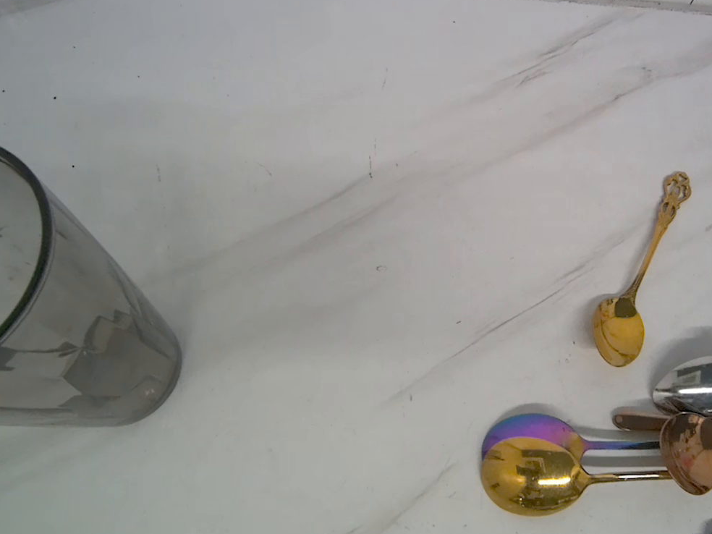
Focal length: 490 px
Compute the norm of the vector from the spot at column 140, row 462 to the marble table located at column 321, row 227. -> 15.3 centimetres
I want to know how far the spot at column 522, row 245 is from the camera. -> 30.5 centimetres
Depth estimate for the marble table located at column 321, row 227, please. -> 31.3 centimetres
the depth at the spot at column 430, row 38? -> 37.0 centimetres
Depth to the spot at column 533, row 40, please. -> 36.9 centimetres
From this vantage point, how far off is the spot at column 89, row 477? -> 26.6 centimetres
What's farther from the viewpoint: the spot at column 140, row 462 or the spot at column 608, row 165? -> the spot at column 608, row 165
Where along the depth axis is the spot at column 132, row 493, counting from the camera? -> 26.2 centimetres
